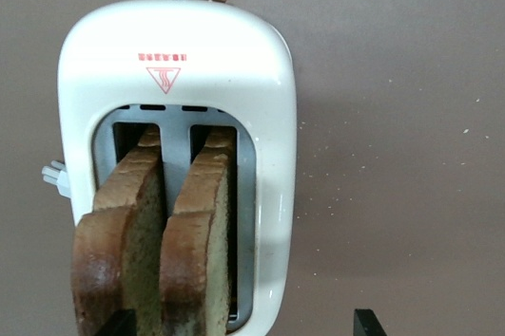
Looking down the gripper's axis, the fingertips are behind the white toaster at (176, 68) by 2.6 centimeters.
The lateral shift required before the jaws line up with the white toaster at (176, 68) is 3.5 centimeters to the left.
